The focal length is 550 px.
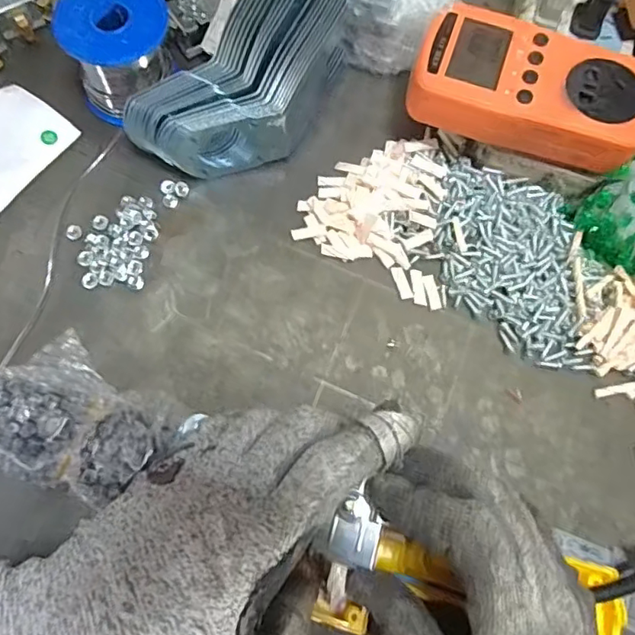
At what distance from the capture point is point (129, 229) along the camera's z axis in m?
0.320

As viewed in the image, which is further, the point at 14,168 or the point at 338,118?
the point at 338,118

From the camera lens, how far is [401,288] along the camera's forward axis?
1.078 ft

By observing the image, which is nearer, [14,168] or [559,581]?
[559,581]

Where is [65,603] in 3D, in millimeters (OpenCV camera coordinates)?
(-85, 95, 191)

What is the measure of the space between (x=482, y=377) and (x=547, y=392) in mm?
37

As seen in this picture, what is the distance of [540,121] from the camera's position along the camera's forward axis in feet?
0.972

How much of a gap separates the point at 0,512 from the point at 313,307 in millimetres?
196

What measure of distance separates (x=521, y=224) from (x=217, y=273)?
7.33 inches

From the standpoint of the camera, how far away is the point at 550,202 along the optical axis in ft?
1.115

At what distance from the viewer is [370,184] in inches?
13.15

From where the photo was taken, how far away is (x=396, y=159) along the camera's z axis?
0.344 meters

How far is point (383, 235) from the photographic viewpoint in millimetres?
328

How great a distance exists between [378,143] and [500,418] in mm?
182

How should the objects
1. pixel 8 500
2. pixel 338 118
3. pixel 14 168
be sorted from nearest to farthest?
pixel 8 500, pixel 14 168, pixel 338 118

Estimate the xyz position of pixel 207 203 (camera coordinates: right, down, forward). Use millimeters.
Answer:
(-68, -71, 335)

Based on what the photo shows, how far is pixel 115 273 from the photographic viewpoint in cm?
31.4

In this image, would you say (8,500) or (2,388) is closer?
(2,388)

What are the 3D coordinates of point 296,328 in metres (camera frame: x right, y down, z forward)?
(-0.013, 0.006, 0.321)

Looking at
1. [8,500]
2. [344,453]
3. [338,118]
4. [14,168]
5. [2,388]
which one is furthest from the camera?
[338,118]

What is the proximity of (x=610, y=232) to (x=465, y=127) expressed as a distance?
100 millimetres

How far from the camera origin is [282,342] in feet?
1.044

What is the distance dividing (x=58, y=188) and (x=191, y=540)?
8.89 inches
